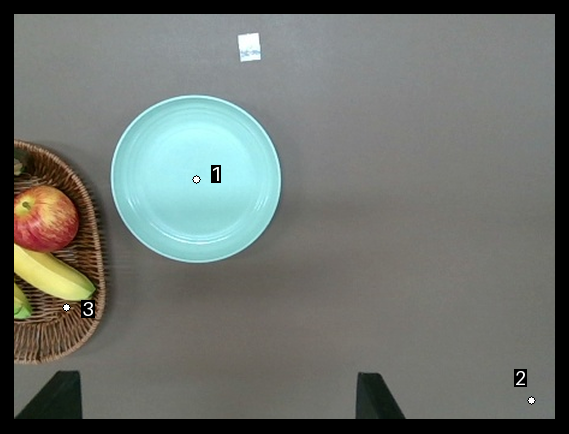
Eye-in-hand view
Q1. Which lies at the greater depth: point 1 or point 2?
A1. point 2

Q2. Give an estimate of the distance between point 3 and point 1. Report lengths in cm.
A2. roughly 23.6 centimeters

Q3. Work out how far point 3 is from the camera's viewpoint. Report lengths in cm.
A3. roughly 57.5 centimeters

